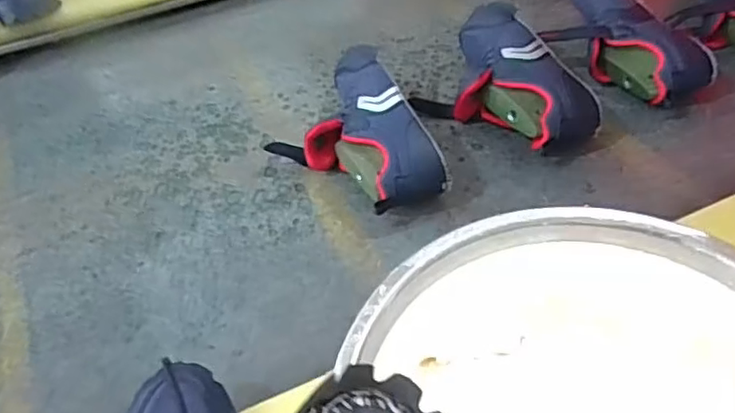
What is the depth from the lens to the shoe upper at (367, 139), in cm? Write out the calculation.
Edge pixels: (334, 80), (448, 178)
Actual size across the view ≈ 17.8 cm
Size in pixels = √((448 − 334)² + (178 − 80)²) = 150 px
Focal length ≈ 630 px
Distance from the camera = focal length × actual size ÷ size in pixels = 630 × 17.8 ÷ 150 = 74.8 cm
